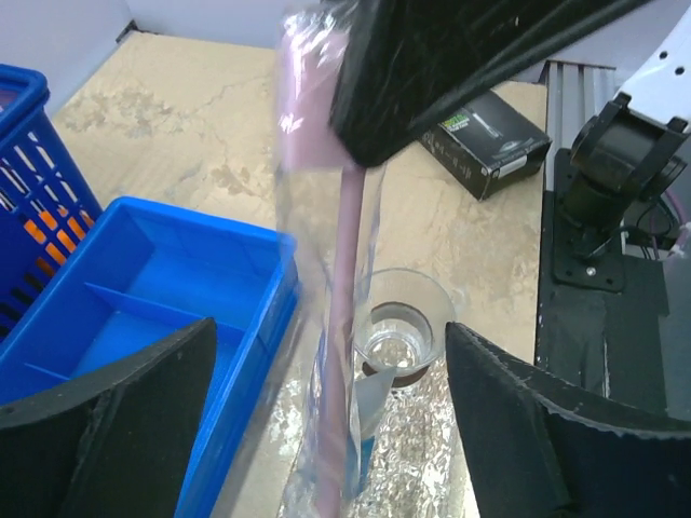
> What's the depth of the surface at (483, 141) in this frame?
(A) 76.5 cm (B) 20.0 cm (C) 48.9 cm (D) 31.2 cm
(C)
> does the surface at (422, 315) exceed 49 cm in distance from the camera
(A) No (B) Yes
(A)
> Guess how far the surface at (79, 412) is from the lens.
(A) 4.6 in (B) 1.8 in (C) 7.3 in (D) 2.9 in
(D)
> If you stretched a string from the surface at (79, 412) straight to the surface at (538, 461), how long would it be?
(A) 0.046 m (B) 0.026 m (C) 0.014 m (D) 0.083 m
(D)
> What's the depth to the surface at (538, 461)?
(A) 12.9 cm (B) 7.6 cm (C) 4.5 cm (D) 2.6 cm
(B)
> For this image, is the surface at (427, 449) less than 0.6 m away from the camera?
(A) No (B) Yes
(B)
